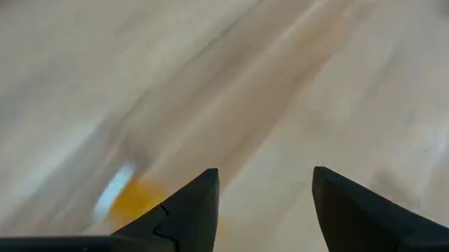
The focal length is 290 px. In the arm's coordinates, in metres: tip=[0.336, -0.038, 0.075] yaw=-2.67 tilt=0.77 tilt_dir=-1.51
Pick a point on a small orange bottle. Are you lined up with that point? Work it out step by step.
Small orange bottle: pixel (135, 199)
Where the gripper would land if lowered vertically: (209, 201)
Gap right in the image ≈ -0.044 m
Gap up in the image ≈ -0.001 m
Image right, in the arm's axes = (cos(yaw), sin(yaw)) = (cos(-2.67), sin(-2.67)) = (-0.891, -0.454)
Image up, in the arm's axes = (-sin(yaw), cos(yaw)) = (0.454, -0.891)
Move = gap right × image right + gap up × image up = -0.044 × (-0.891, -0.454) + (-0.001) × (0.454, -0.891) = (0.039, 0.021) m
New position = tip + move = (0.336, -0.038) + (0.039, 0.021) = (0.375, -0.017) m
Length of the move = √(0.039² + 0.021²) = 0.044 m
Lined up (within 0.02 m)? 0.044 ≥ 0.02, so no
